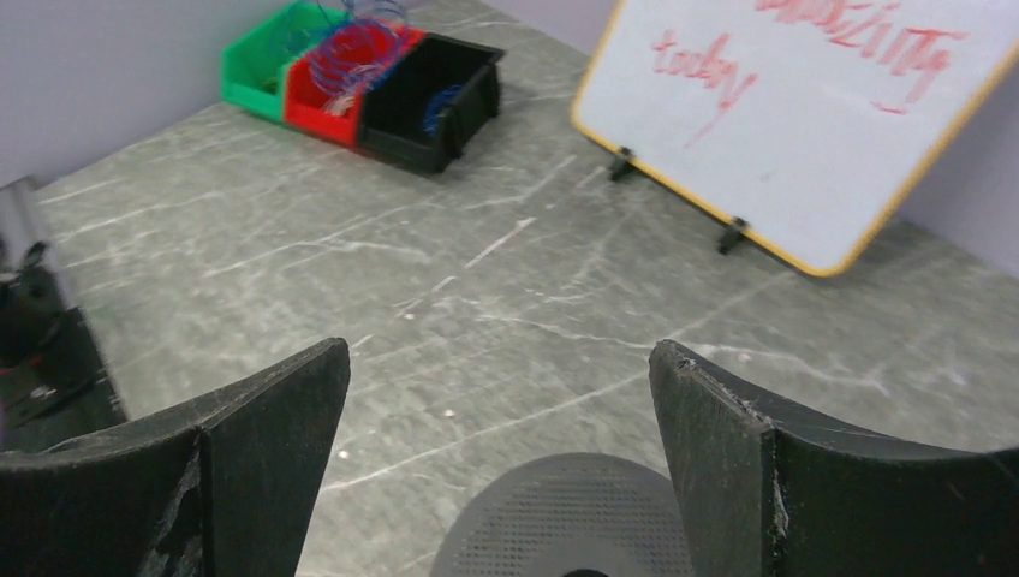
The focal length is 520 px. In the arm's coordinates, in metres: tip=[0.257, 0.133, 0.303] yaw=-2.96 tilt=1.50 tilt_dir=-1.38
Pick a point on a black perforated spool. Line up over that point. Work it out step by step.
Black perforated spool: pixel (578, 513)
Where the gripper would land: (539, 526)
Gap right in the image ≈ 0.026 m
Gap up in the image ≈ 0.007 m
Image right, in the arm's axes = (cos(yaw), sin(yaw)) = (cos(-2.96), sin(-2.96)) = (-0.984, -0.181)
Image up, in the arm's axes = (-sin(yaw), cos(yaw)) = (0.181, -0.984)
Move = gap right * image right + gap up * image up = 0.026 * (-0.984, -0.181) + 0.007 * (0.181, -0.984) = (-0.024, -0.012) m
Target = tip + move = (0.257, 0.133) + (-0.024, -0.012) = (0.233, 0.121) m
Length of the move = sqrt((-0.024)^2 + (-0.012)^2) = 0.027 m
Lined up already (within 0.02 m)? 0.027 >= 0.02, so no
